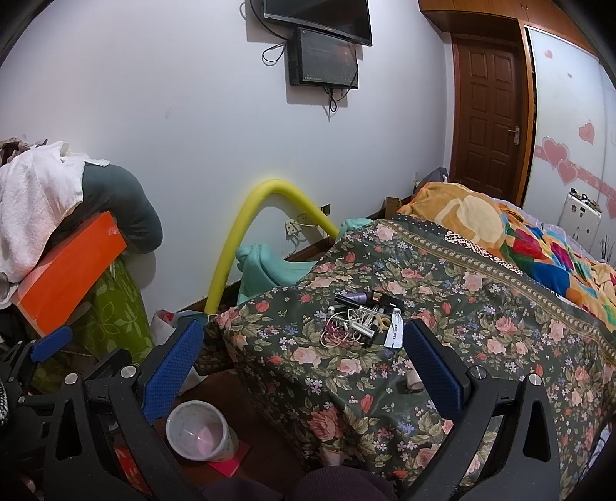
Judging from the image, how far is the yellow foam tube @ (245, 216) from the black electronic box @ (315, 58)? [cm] 80.4
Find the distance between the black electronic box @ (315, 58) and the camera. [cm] 80.2
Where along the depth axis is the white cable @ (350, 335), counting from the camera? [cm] 37.6
